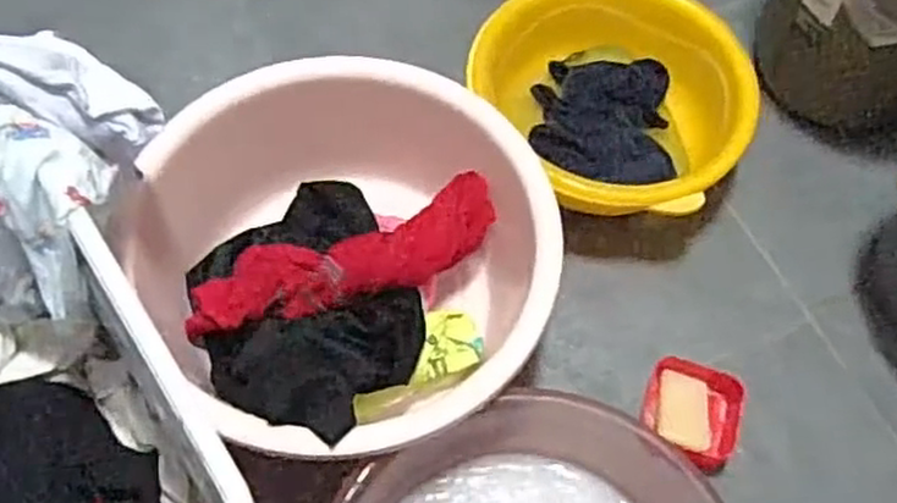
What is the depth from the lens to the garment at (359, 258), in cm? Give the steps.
Edges: (184, 323), (494, 215)
Actual span across the line of sight: about 30.8 cm
Apparent span = sqrt((494 - 184)^2 + (323 - 215)^2) = 328 px
Focal length: about 860 px
Depth = focal length * actual span / apparent span = 860 * 30.8 / 328 = 80.8 cm
